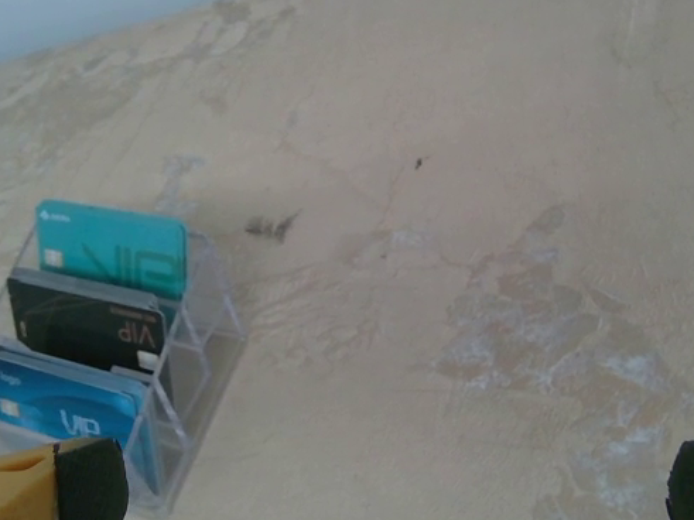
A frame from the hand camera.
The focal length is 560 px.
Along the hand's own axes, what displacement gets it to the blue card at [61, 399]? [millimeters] left: 149 millimeters, then down: 92 millimeters, then forward: 123 millimeters
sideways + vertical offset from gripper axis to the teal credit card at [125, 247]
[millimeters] left: 128 millimeters, then down: 39 millimeters
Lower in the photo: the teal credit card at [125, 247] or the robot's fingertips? the robot's fingertips
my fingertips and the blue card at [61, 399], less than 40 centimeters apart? yes
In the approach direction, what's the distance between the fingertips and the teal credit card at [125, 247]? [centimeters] roughly 16.8 centimeters
